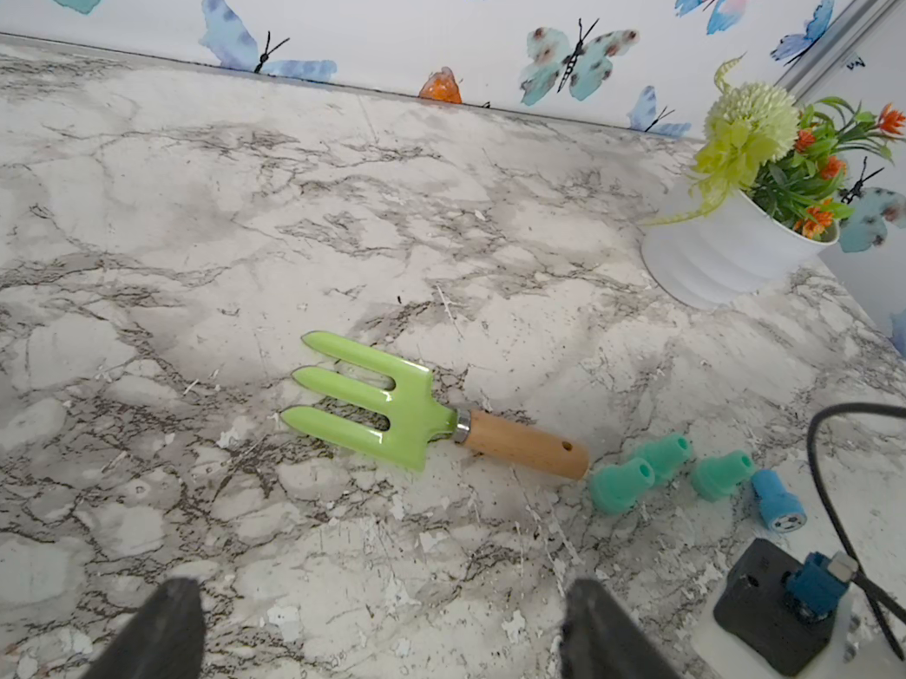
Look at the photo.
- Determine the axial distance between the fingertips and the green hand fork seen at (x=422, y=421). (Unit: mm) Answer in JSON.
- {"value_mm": 220}
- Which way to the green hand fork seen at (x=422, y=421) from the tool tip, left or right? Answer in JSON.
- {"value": "right"}
